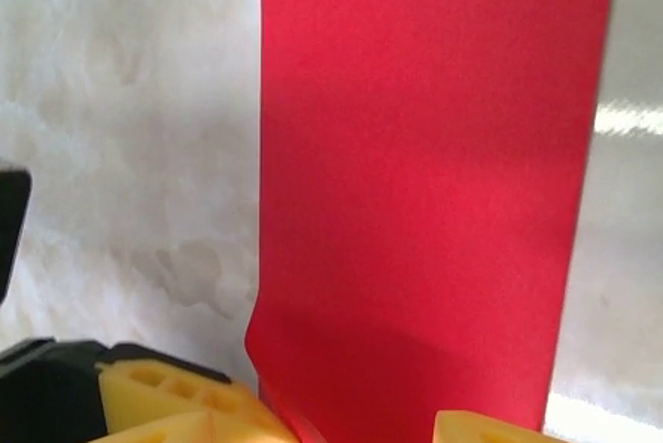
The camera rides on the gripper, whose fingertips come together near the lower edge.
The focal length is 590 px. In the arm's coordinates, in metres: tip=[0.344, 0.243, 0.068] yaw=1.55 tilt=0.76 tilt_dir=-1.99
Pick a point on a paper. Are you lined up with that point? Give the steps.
Paper: pixel (443, 152)
Spot straight below the gripper: (492, 333)
Offset right in the picture ~ -0.013 m
Offset up in the picture ~ 0.042 m
Picture right, in the arm's axes = (cos(yaw), sin(yaw)) = (cos(1.55), sin(1.55)) = (0.021, 1.000)
Picture up, in the arm's axes = (-sin(yaw), cos(yaw)) = (-1.000, 0.021)
Move = offset right * picture right + offset up * picture up = -0.013 * (0.021, 1.000) + 0.042 * (-1.000, 0.021) = (-0.042, -0.012) m
New position = tip + move = (0.344, 0.243) + (-0.042, -0.012) = (0.302, 0.231) m
Length of the move = sqrt((-0.042)**2 + (-0.012)**2) = 0.044 m
Lined up (within 0.02 m)? 0.044 >= 0.02, so no
